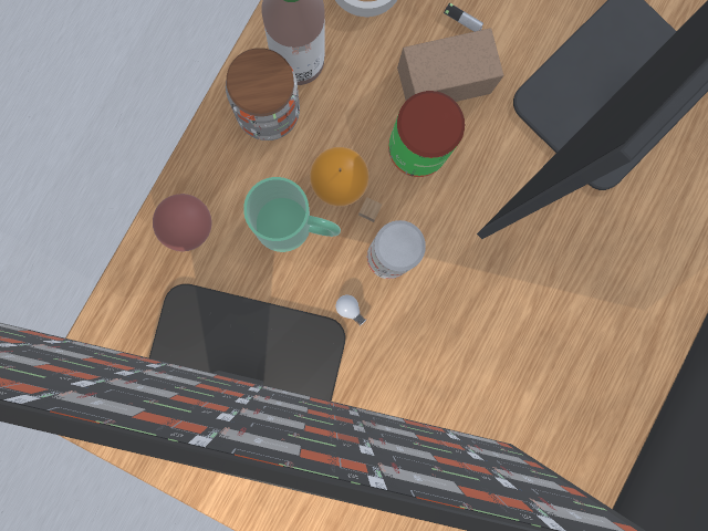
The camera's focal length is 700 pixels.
The z-distance from the camera to the ball at (181, 222) is 78.2 centimetres.
The z-distance from the camera to the jar at (263, 93) is 75.4 centimetres.
The z-distance from the camera to the monitor at (277, 418) is 49.5 centimetres.
The z-distance from the camera to the battery at (462, 18) is 87.0 centimetres.
